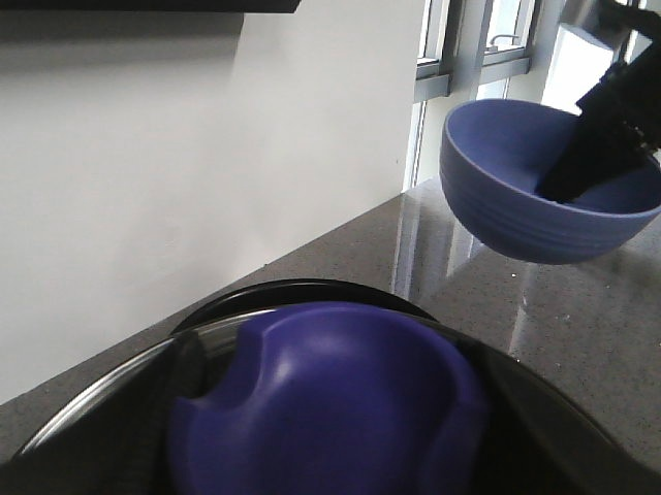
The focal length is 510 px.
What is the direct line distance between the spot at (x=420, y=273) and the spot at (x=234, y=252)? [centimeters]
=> Going straight from the spot at (x=420, y=273) to the spot at (x=234, y=252) covers 23.1 centimeters.
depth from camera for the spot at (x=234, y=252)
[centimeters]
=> The spot at (x=234, y=252) has a depth from the camera of 58.3 centimeters.
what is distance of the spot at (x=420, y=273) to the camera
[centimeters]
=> The spot at (x=420, y=273) sits 63.7 centimeters from the camera.
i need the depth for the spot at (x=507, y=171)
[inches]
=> Relative to the camera, the spot at (x=507, y=171) sits at a depth of 15.9 inches.
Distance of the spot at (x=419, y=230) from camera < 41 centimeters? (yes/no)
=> no
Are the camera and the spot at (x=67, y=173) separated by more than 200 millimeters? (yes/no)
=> yes
